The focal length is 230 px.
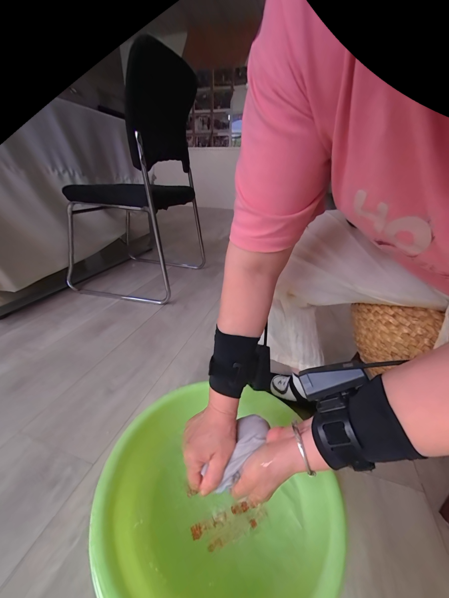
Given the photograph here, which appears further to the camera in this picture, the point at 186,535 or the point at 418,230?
the point at 186,535

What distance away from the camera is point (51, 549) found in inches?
13.52

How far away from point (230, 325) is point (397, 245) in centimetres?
19.8

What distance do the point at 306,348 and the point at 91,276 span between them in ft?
3.861

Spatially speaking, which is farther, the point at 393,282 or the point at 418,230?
the point at 393,282

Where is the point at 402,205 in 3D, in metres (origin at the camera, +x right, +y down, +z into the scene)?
(0.131, -0.069, 0.170)

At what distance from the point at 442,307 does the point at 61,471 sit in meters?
0.713

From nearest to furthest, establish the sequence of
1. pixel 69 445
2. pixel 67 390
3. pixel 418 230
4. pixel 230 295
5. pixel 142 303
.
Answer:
1. pixel 418 230
2. pixel 230 295
3. pixel 69 445
4. pixel 67 390
5. pixel 142 303

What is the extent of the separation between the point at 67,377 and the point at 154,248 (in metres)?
1.190

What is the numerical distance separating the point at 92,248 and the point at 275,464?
1278mm

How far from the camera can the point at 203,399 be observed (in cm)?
48.3

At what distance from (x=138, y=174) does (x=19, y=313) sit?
2.955 feet

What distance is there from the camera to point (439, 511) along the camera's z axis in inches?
15.54

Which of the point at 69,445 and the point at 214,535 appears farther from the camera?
the point at 69,445

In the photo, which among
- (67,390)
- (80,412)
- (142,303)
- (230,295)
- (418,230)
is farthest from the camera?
(142,303)

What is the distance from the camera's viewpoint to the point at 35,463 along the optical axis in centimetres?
44.8

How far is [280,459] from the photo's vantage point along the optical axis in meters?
0.272

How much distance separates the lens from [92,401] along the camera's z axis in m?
0.570

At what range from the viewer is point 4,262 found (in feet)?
3.424

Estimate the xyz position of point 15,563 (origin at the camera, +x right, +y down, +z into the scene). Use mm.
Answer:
(-300, 380, 332)

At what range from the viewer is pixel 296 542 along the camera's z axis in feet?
1.135

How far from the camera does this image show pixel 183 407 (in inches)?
18.32

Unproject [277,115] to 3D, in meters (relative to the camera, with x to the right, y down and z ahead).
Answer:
(0.044, -0.154, 0.194)
